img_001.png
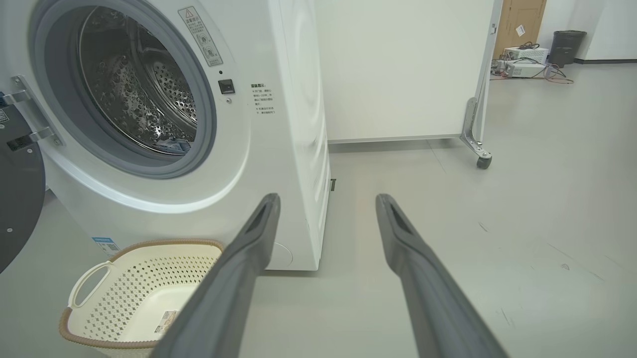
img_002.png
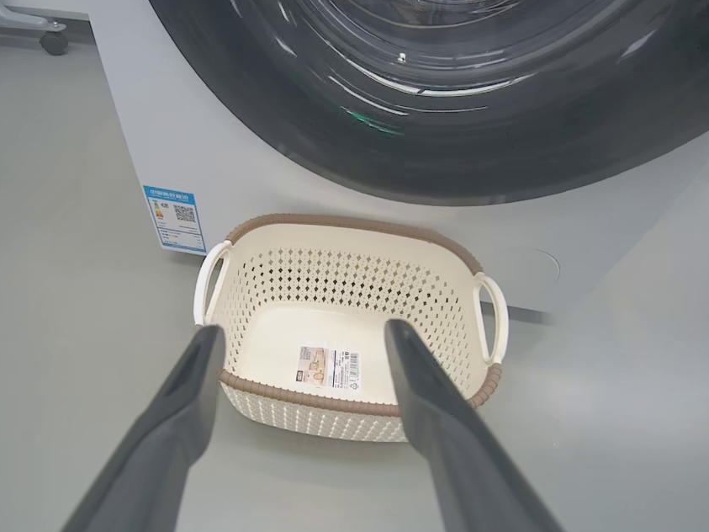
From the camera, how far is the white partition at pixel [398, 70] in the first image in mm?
940 mm
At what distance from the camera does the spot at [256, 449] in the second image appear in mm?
435 mm
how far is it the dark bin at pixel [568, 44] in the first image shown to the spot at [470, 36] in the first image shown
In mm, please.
2820 mm
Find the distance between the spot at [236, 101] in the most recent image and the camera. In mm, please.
367 mm
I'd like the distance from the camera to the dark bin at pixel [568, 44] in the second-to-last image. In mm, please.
2424 mm
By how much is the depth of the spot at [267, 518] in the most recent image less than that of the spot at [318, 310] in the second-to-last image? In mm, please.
171 mm
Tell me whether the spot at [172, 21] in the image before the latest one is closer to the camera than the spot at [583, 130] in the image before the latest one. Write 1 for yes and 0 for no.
1
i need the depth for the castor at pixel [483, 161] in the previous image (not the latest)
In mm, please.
952 mm
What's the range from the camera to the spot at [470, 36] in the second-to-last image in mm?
860 mm
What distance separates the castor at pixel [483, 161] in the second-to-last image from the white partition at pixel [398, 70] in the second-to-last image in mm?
492 mm
